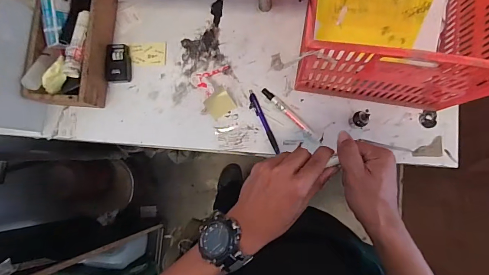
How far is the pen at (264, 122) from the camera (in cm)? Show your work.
Edges: (249, 90), (278, 154)
Real size across the line of sight ≈ 13.5 cm
Size in pixels = √((278 - 249)² + (154 - 90)²) = 70 px
Focal length ≈ 310 px
Depth = focal length × real size / size in pixels = 310 × 13.5 / 70 = 59.8 cm
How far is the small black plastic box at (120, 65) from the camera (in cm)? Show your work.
Edges: (118, 43), (118, 82)
Real size across the line of sight ≈ 7.7 cm
Size in pixels = 82 - 43 = 39 px
Depth = focal length × real size / size in pixels = 310 × 7.7 / 39 = 61.2 cm
